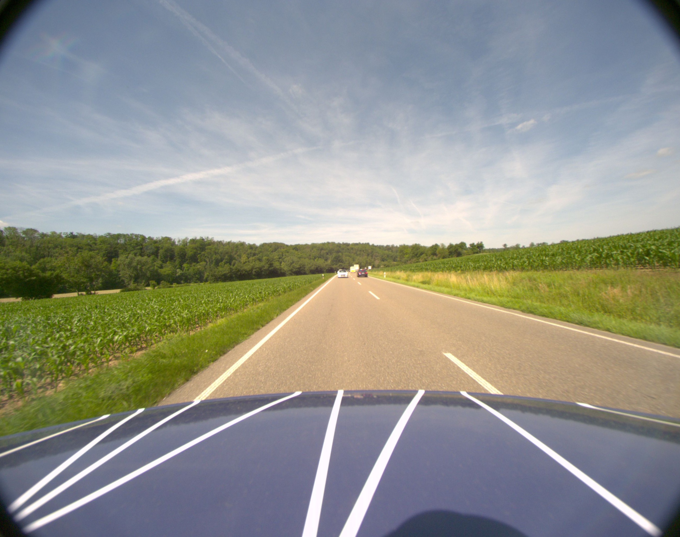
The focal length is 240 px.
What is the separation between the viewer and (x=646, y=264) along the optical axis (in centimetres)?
1004

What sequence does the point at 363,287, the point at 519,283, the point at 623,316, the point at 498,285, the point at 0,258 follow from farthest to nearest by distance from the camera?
the point at 0,258 > the point at 363,287 > the point at 498,285 > the point at 519,283 > the point at 623,316

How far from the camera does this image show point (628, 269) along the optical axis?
406 inches

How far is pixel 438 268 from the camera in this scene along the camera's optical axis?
1152 inches

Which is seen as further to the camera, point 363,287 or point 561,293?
point 363,287

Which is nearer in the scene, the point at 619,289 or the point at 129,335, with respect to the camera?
the point at 129,335

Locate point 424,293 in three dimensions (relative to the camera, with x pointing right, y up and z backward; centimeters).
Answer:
(526, -141, -1519)

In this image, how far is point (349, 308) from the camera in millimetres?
9943

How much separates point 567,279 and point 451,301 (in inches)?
187

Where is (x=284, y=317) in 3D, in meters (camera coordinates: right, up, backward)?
(-2.04, -1.65, -8.57)

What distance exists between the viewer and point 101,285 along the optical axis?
69902 millimetres

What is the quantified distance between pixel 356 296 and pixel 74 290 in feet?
296

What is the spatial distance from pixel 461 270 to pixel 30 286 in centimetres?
9372

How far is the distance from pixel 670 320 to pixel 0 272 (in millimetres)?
96949

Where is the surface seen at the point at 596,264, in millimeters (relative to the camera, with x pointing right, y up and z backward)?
(11600, 322, -10845)

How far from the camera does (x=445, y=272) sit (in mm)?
24967

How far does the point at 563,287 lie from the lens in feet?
32.1

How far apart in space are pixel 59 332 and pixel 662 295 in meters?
20.4

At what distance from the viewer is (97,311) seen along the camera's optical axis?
14.2m

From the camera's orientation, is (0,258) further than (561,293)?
Yes

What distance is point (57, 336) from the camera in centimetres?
850

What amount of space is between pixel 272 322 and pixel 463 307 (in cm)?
746

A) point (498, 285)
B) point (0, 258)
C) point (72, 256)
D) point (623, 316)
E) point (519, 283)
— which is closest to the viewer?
point (623, 316)
